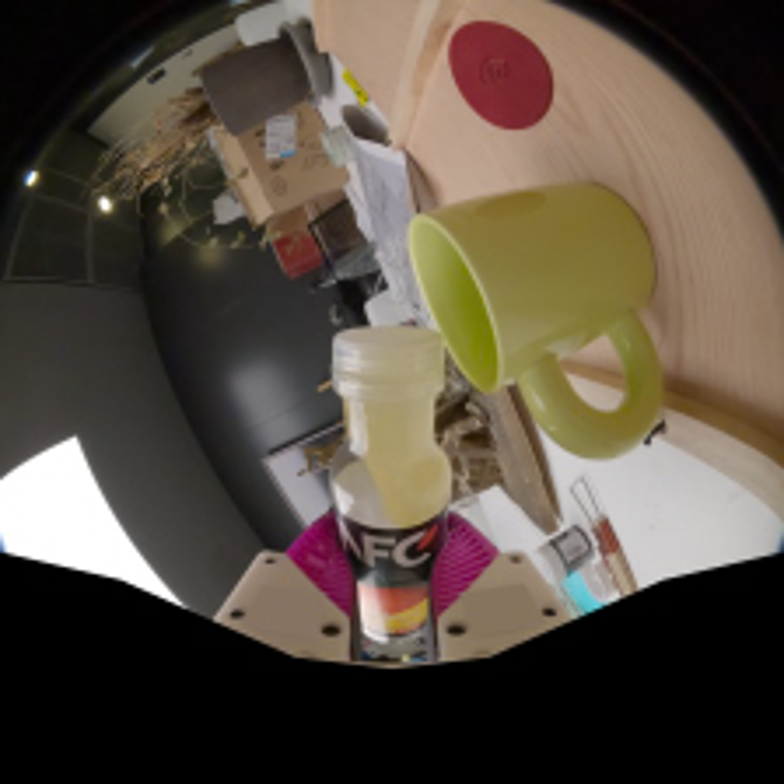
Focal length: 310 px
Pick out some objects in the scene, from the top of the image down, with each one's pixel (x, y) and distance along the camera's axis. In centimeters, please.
white paper sheet: [383, 173], 33.3 cm
cardboard box: [264, 187], 57.8 cm
red box: [299, 253], 179.1 cm
yellow-green mug: [509, 281], 7.9 cm

